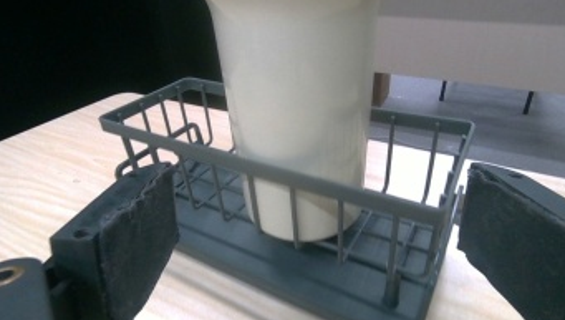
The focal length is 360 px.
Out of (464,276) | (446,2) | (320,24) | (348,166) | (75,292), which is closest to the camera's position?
(75,292)

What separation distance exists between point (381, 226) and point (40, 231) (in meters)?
0.292

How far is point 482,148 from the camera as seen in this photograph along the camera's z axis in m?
1.551

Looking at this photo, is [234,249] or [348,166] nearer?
[348,166]

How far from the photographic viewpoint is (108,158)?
16.55 inches

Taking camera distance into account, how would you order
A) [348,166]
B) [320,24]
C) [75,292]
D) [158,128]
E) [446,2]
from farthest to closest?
[446,2]
[158,128]
[348,166]
[320,24]
[75,292]

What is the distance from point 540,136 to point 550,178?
1.558m

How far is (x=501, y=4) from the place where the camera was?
4.036ft

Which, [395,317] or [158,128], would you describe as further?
[158,128]

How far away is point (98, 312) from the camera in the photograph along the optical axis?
68mm

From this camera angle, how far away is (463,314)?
0.225 meters

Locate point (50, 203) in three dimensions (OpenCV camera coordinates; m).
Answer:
(-0.227, 0.042, 0.352)

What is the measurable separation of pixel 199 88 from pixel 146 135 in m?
0.097

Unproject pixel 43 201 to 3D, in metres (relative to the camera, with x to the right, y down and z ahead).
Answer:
(-0.236, 0.041, 0.356)

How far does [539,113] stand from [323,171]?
2.066 meters

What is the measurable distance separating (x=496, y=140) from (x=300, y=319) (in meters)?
1.681

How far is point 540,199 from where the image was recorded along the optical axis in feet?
0.247

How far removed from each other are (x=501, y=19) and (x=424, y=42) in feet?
0.884

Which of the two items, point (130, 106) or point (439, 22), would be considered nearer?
point (130, 106)

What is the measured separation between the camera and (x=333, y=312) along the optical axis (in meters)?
0.210

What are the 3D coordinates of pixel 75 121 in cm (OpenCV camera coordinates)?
(-29.7, -5.5, 51.5)

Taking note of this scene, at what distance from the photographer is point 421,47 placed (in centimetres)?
144.5

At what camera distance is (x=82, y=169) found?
403 millimetres
